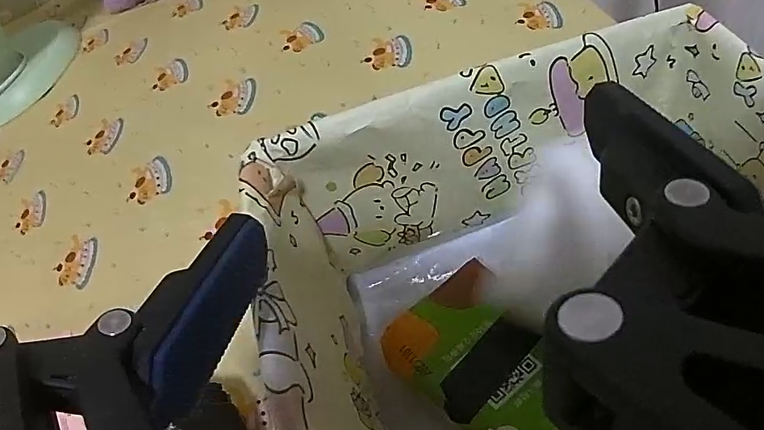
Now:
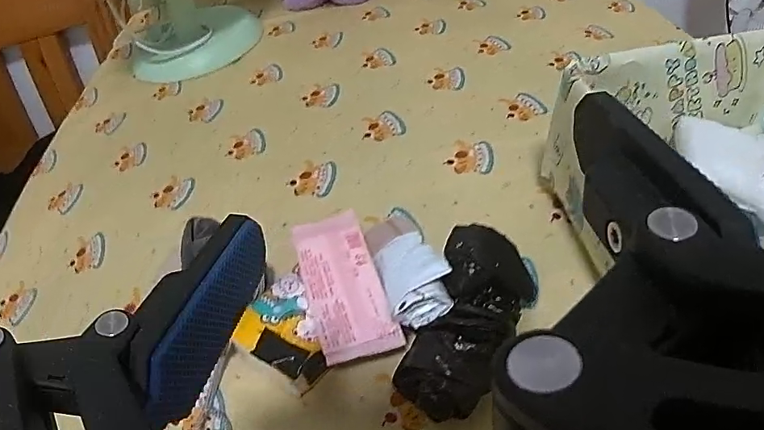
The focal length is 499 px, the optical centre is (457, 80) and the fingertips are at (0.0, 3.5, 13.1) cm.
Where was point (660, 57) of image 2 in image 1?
[428, 108]
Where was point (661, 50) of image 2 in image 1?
[432, 94]
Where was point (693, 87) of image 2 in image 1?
[512, 136]
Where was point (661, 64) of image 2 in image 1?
[432, 120]
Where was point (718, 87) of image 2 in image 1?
[564, 124]
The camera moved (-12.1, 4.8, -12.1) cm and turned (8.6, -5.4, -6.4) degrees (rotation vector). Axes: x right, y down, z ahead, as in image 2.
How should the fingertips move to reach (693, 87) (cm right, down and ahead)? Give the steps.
Match in image 1: (512, 136)
Lens distortion: too large to triangulate
Estimated depth ≈ 30.6 cm
Right of the camera ≈ 15.7 cm
Down from the camera ≈ 0.5 cm
Offset = (right, down, depth) - fingertips = (15.7, 0.5, 30.6) - (0.0, 3.5, 13.1) = (15.7, -3.0, 17.5) cm
Is that point where the fingertips would close? no
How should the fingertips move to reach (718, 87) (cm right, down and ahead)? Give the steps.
Match in image 1: (564, 124)
Lens distortion: large, but it mostly cancels out here
With the camera's turn undone = (564, 124) rotated by (-8.6, 5.4, 6.4) degrees = (608, 218)
Disparity in y = 218 - 87 = 131 px
Pixels from centre = 218 - 80 = 138 px
Depth = (focal length * move down - pixels from centre * move ahead) / disparity = (499 * 4.8 - 138 * (-12.1)) / 131 = (2395.2 - (-1669.8)) / 131 = 4065 / 131 = 31.0 cm
Right of the camera ≈ 17.9 cm
Down from the camera ≈ 0.5 cm
Offset = (right, down, depth) - fingertips = (17.9, 0.5, 31.0) - (0.0, 3.5, 13.1) = (17.9, -3.0, 17.9) cm
Is that point where the fingertips would close? no
